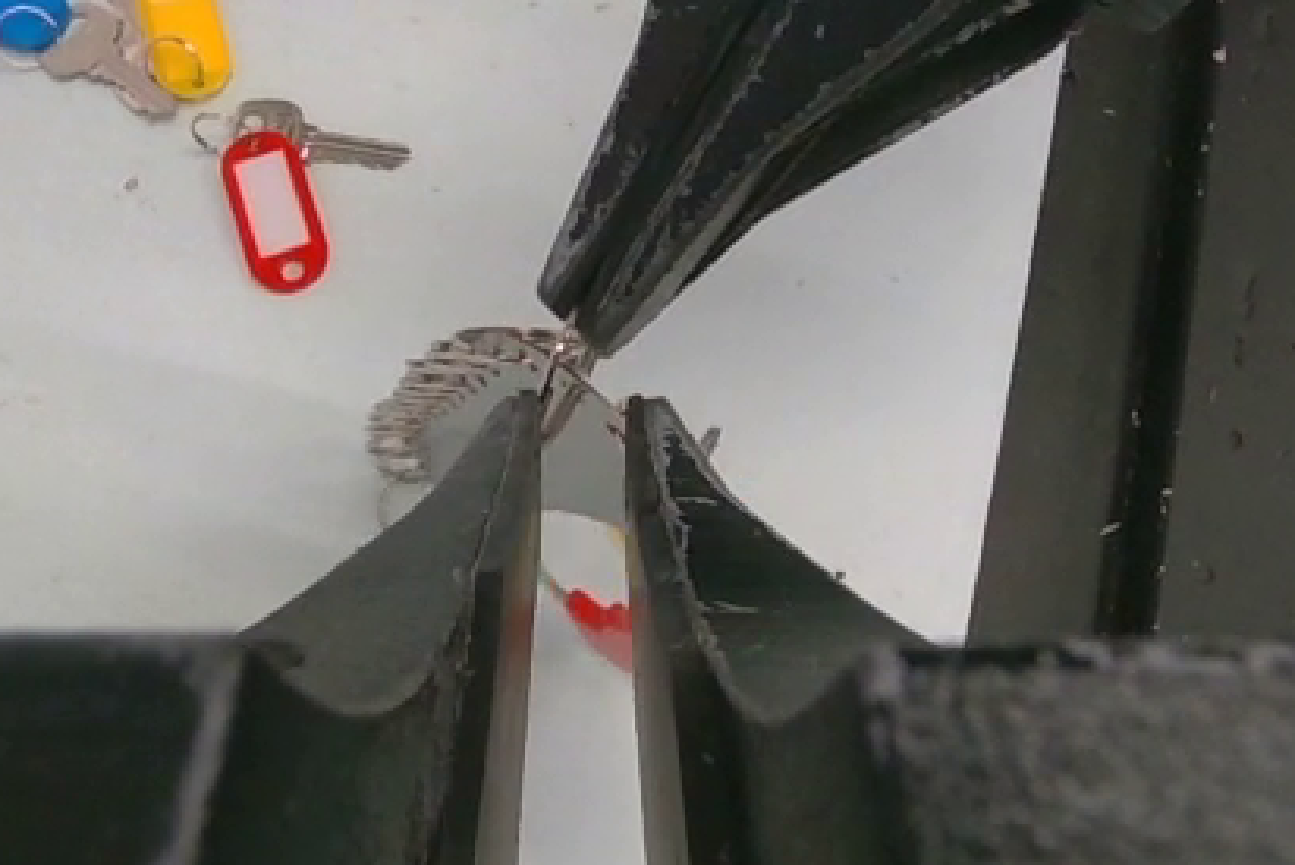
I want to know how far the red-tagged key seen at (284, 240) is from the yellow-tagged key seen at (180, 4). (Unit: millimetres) 83
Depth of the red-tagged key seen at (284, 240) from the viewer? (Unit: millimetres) 334
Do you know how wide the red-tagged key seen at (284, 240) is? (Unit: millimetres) 21
